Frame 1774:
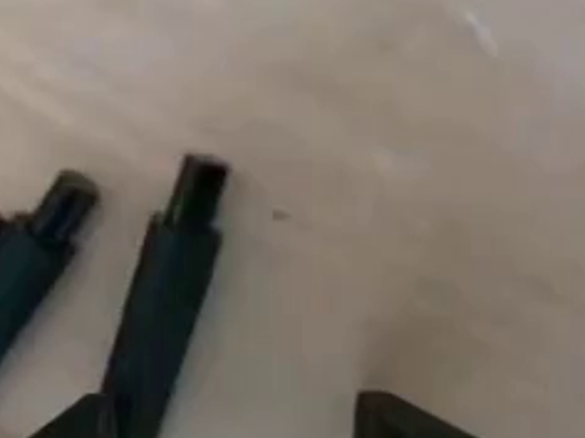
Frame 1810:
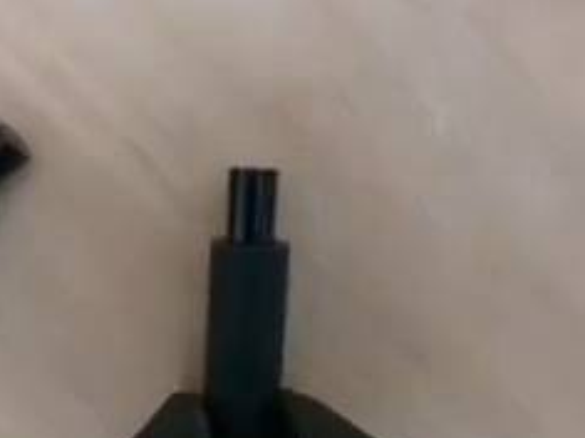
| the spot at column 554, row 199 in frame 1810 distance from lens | 96 mm |
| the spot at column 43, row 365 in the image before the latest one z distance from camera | 114 mm |
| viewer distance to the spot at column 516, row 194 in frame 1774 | 105 mm |
